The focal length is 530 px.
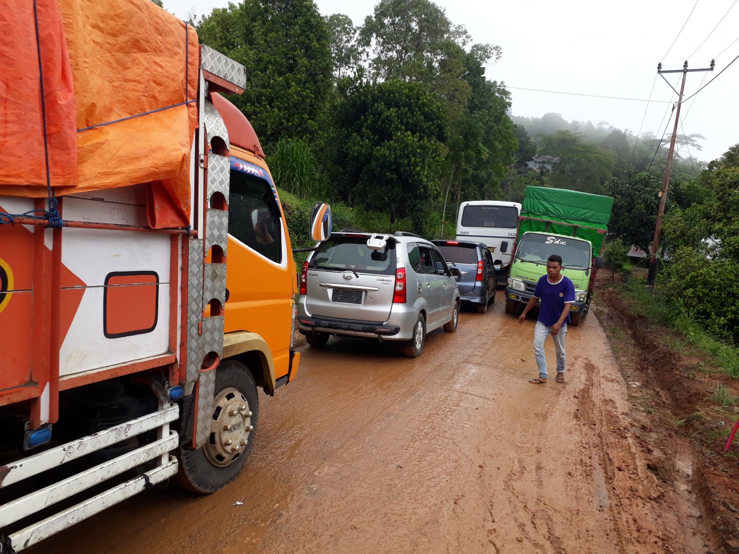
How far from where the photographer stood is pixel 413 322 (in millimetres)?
7609

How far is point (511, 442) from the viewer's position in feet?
16.5

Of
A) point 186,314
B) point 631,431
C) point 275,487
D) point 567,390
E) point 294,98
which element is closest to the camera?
point 186,314

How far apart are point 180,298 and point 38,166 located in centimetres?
109

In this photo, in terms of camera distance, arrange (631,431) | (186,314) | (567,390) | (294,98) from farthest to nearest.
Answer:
(294,98) > (567,390) > (631,431) > (186,314)

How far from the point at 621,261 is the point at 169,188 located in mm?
35177

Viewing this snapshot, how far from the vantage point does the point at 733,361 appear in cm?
845

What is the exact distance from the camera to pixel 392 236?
7.64m

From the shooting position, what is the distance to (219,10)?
26891 mm

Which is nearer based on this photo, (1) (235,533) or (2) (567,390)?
(1) (235,533)

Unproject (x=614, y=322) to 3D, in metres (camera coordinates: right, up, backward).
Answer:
(6.42, -1.19, -13.85)

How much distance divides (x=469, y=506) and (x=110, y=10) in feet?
12.1

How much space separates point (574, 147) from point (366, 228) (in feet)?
183

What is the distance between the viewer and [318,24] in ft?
58.9

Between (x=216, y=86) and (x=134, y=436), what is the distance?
201cm

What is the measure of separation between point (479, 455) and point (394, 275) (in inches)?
125

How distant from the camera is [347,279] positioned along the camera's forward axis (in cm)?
735

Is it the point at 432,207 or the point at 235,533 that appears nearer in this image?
the point at 235,533

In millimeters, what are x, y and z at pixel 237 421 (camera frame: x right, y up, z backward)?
(-920, -1010, -3695)

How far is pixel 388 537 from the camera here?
332cm

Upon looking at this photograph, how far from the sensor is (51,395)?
87.1 inches

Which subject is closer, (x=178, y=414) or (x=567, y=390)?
(x=178, y=414)

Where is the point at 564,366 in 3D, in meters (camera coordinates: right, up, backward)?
(2.70, -1.25, -7.34)
